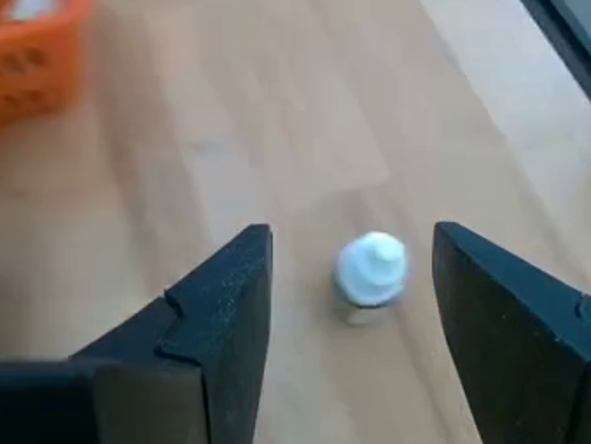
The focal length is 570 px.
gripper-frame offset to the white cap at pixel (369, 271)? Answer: right by 0.4 inches, down by 1.1 inches, forward by 1.3 inches
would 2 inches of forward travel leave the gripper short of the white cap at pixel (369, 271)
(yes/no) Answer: no
